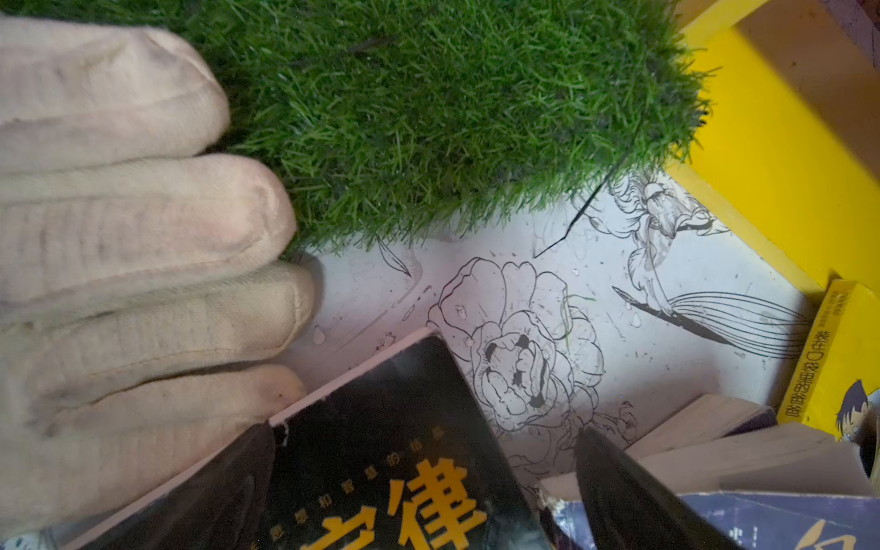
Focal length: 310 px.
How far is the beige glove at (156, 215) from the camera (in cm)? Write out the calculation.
Real span ≈ 13.2 cm
Opposite edges: (156, 30), (156, 485)
Span in the image = 485 - 30 = 455 px
Depth = focal length · real span / span in the image = 310 · 13.2 / 455 = 9.0 cm
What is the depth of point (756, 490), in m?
0.126
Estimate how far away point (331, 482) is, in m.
0.091
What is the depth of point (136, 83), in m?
0.084
